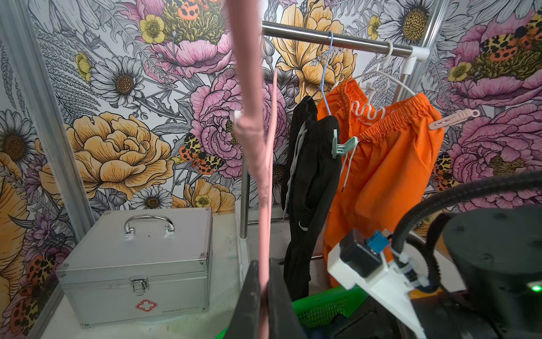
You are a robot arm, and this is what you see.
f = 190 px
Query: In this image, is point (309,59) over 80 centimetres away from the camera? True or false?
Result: False
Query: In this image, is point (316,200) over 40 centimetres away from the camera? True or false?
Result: False
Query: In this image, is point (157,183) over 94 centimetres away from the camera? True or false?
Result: False
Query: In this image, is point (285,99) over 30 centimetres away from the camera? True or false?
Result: True
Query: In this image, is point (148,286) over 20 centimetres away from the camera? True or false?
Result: True
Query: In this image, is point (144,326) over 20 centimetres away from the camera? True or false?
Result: True
